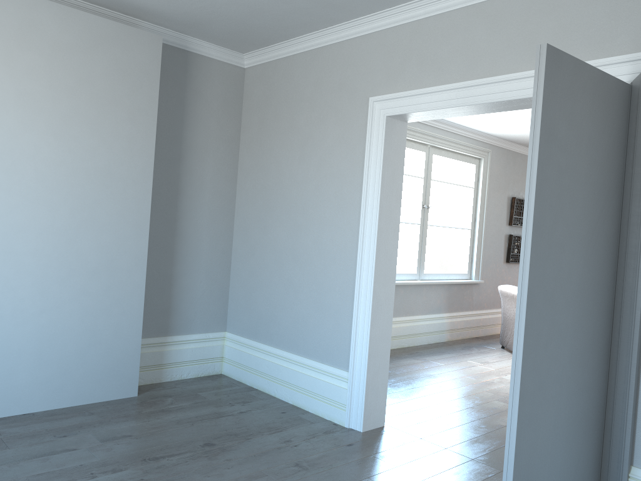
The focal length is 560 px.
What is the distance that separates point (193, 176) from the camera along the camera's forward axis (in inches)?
179

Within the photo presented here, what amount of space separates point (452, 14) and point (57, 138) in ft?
8.44

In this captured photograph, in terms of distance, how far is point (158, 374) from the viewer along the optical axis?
438cm

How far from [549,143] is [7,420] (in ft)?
11.1

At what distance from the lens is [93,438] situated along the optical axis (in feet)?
10.5

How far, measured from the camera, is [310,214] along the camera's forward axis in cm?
411

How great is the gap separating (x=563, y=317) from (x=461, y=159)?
518 cm

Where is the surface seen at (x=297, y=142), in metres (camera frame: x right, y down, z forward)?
(-0.18, -0.72, 4.26)

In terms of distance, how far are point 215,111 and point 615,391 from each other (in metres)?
3.53

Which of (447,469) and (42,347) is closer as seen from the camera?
(447,469)

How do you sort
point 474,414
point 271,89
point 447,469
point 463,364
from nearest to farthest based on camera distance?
1. point 447,469
2. point 474,414
3. point 271,89
4. point 463,364

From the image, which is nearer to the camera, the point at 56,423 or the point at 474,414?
the point at 56,423

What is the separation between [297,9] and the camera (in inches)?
144

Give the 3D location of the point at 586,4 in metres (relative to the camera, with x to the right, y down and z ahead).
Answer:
(1.30, -1.14, 2.71)

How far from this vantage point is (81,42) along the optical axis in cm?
361

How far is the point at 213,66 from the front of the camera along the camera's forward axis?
4.61 m

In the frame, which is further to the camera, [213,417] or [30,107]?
[213,417]

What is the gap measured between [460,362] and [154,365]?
321 cm

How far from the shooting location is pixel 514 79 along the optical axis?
2934 millimetres

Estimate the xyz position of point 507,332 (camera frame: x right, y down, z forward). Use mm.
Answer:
(2263, 1158, 6702)

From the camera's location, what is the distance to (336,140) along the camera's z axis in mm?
3951

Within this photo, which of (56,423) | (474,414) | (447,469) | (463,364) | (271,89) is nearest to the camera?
(447,469)

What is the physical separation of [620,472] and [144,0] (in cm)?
384
